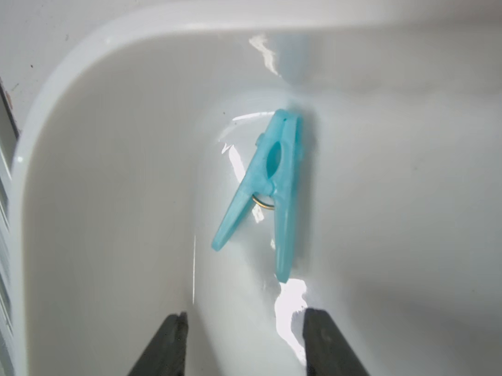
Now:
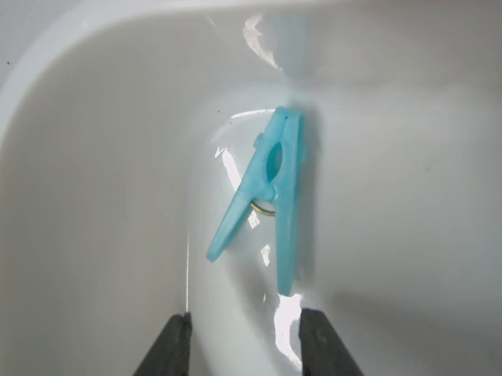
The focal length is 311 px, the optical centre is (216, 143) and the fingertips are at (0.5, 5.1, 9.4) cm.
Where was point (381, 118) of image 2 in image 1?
[375, 119]
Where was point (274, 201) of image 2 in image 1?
[273, 196]
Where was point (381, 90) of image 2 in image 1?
[376, 94]
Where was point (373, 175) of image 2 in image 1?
[366, 172]
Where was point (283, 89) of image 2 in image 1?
[283, 92]
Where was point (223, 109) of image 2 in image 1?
[228, 111]
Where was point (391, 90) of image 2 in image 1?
[387, 94]
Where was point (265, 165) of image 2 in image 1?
[266, 163]
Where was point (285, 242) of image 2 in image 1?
[283, 234]
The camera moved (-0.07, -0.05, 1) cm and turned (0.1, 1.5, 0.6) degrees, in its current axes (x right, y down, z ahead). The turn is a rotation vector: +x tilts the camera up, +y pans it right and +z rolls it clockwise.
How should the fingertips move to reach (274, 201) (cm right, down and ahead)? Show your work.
Same point in image 1: (273, 196)
Lens distortion: small
With the camera's turn undone = (273, 196) rotated by (-0.1, -1.5, -0.6) degrees = (265, 196)
Parallax in x = 265 - 274 = -9 px, too small to triangulate
Estimated depth ~ 10.2 cm
Right of the camera = (x - centre x) * depth / focal length = (274 - 216) * 10.2 / 311 = 1.9 cm
Down from the camera = (y - centre y) * depth / focal length = (201 - 143) * 10.2 / 311 = 1.9 cm
Offset = (right, down, depth) - fingertips = (1.9, 1.9, 10.2) - (0.5, 5.1, 9.4) = (1.4, -3.2, 0.8) cm
Would the fingertips close on that exact spot? no
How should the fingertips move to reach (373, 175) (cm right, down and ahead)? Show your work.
Same point in image 1: (366, 172)
Lens distortion: small
With the camera's turn undone = (366, 172) rotated by (-0.1, -1.5, -0.6) degrees = (356, 171)
Parallax in x = 356 - 373 = -17 px
Pixels from centre = 356 - 216 = 140 px
Depth = (focal length * move right - pixels from centre * move ahead) / parallax = (311 * (-0.07) - 140 * 1) / (-17) = (-21.77 - 140) / (-17) = -161.77 / (-17) = 9.5 cm
Right of the camera = (x - centre x) * depth / focal length = (373 - 216) * 9.5 / 311 = 4.8 cm
Down from the camera = (y - centre y) * depth / focal length = (175 - 143) * 9.5 / 311 = 1.0 cm
Offset = (right, down, depth) - fingertips = (4.8, 1.0, 9.5) - (0.5, 5.1, 9.4) = (4.3, -4.1, 0.1) cm
Would the fingertips close on that exact spot? no
